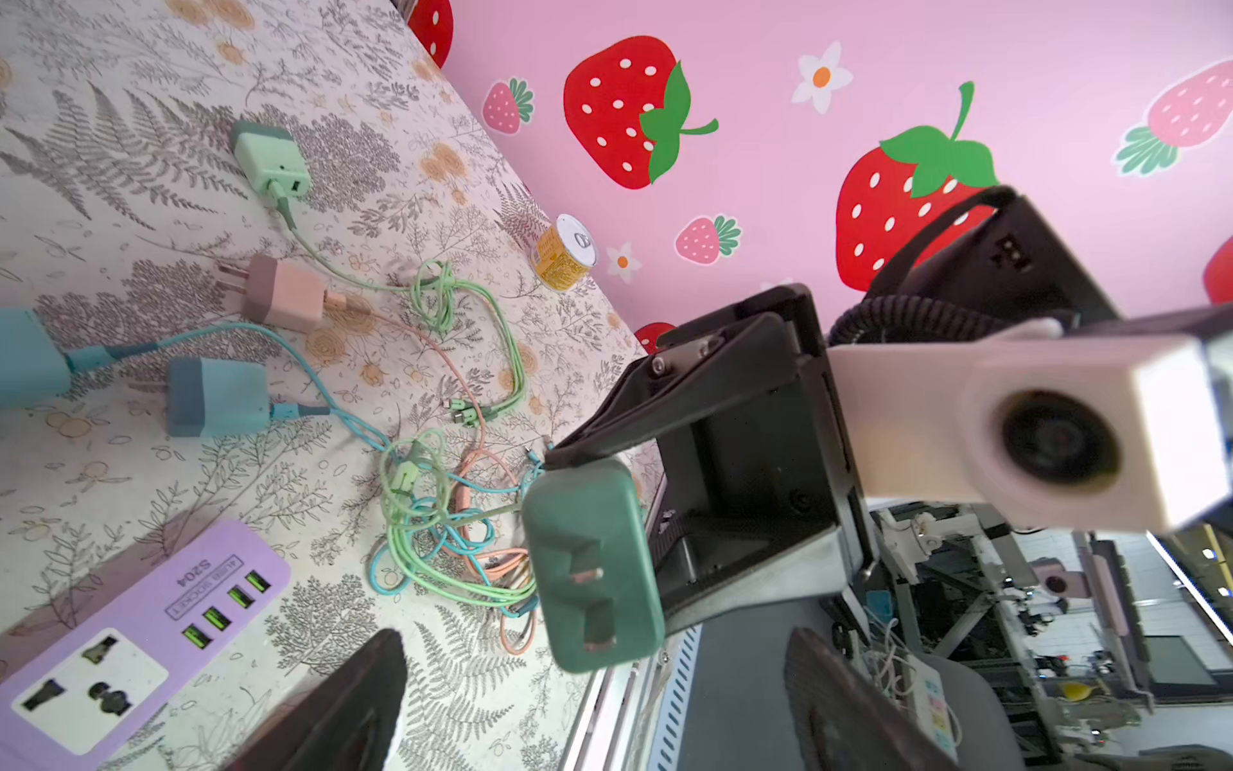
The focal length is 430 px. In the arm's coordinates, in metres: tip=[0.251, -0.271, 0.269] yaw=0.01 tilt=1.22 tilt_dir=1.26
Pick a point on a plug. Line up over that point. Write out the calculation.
Plug: pixel (594, 567)
Where the gripper would land: (592, 654)
Error right in the image ≈ -0.005 m
Error up in the image ≈ 0.015 m
Image right, in the arm's axes = (cos(yaw), sin(yaw)) = (cos(0.01), sin(0.01)) = (1.000, 0.010)
Image up, in the arm's axes = (-sin(yaw), cos(yaw)) = (-0.010, 1.000)
Move = error right · image right + error up · image up = -0.005 · (1.000, 0.010) + 0.015 · (-0.010, 1.000) = (-0.005, 0.015) m
Goal = tip + move = (0.251, -0.271) + (-0.005, 0.015) = (0.246, -0.256) m
Distance to move = √((-0.005)² + 0.015²) = 0.016 m
Already lined up (within 0.02 m)? 0.016 < 0.02, so yes
